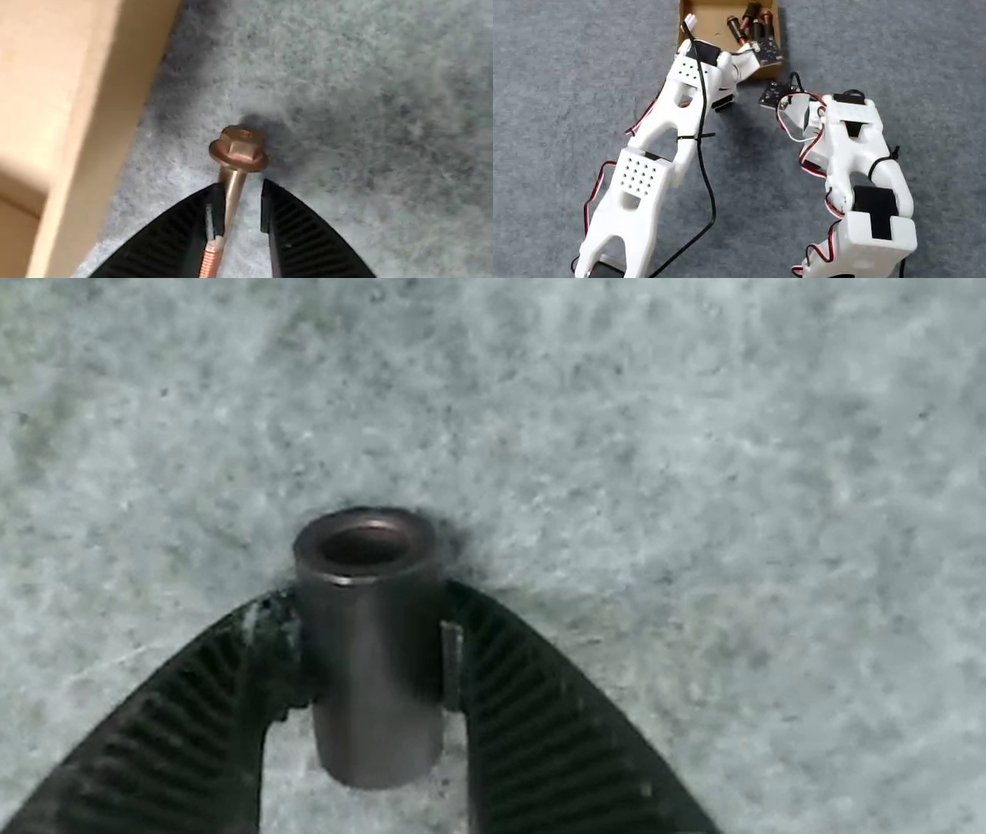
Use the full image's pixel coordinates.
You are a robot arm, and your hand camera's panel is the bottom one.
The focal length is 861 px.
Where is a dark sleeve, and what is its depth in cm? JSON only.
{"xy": [369, 662], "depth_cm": 10.7}
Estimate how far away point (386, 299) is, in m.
0.099
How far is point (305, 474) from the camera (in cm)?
10.9
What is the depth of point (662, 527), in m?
0.114
